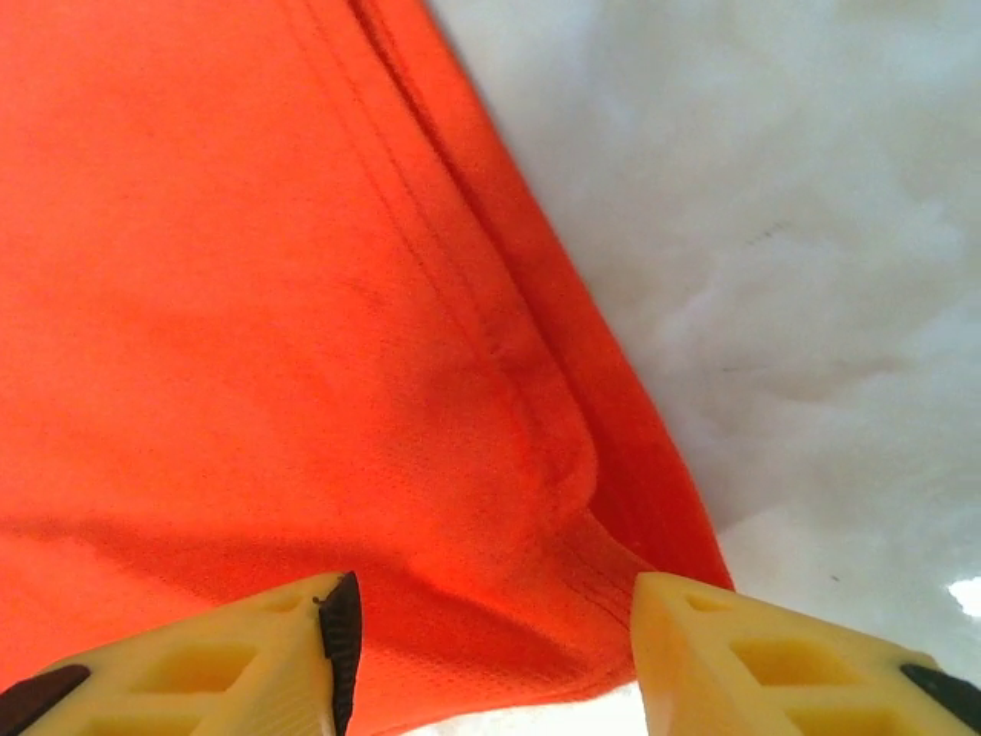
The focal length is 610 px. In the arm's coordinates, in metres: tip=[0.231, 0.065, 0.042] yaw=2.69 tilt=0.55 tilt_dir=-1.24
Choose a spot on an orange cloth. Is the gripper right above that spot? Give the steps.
Orange cloth: pixel (308, 344)
Where the gripper would land: (552, 541)
Offset right in the image ≈ -0.059 m
Offset up in the image ≈ 0.038 m
Image right, in the arm's axes = (cos(yaw), sin(yaw)) = (cos(2.69), sin(2.69)) = (-0.900, 0.436)
Image up, in the arm's axes = (-sin(yaw), cos(yaw)) = (-0.436, -0.900)
Move = offset right × image right + offset up × image up = -0.059 × (-0.900, 0.436) + 0.038 × (-0.436, -0.900) = (0.037, -0.060) m
Goal = tip + move = (0.231, 0.065) + (0.037, -0.060) = (0.268, 0.005) m
Distance to move = √(0.037² + (-0.060)²) = 0.070 m
Lined up (within 0.02 m)? 0.070 ≥ 0.02, so no
